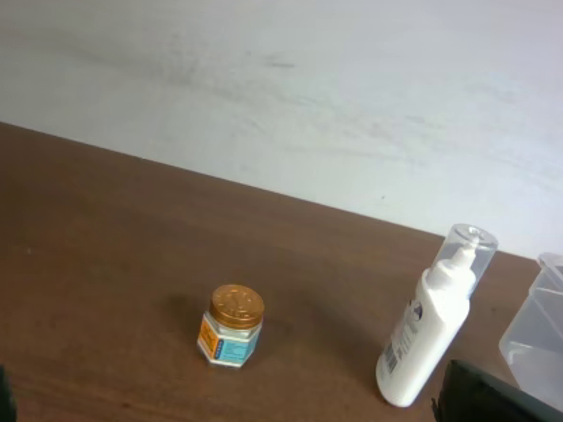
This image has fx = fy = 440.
<question>Determine whether the white bottle must be displaced right or left in the image frame to align with the gripper.
[1] right
[2] left</question>
<answer>2</answer>
<question>The white bottle is the target. Which way does the small gold-lidded jar have to move in the image to reach it, right or left?
[1] right
[2] left</question>
<answer>1</answer>
<question>If the gripper moves 400 mm forward, will its fingertips overshoot the white bottle?
[1] Yes
[2] No</question>
<answer>1</answer>
